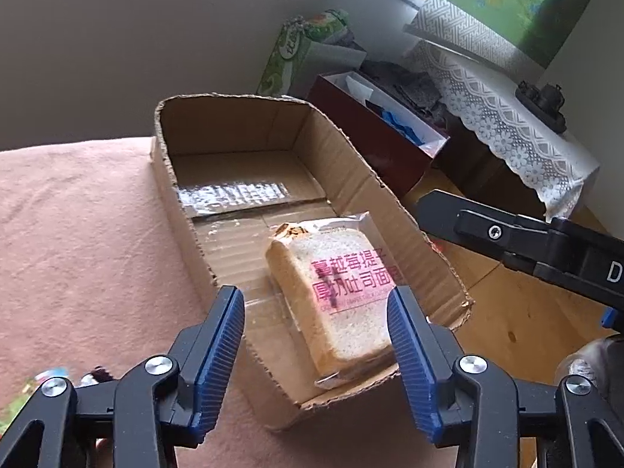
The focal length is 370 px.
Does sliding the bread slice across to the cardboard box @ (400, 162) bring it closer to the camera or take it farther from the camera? farther
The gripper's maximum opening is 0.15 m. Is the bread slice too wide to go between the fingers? no
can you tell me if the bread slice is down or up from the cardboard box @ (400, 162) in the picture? down
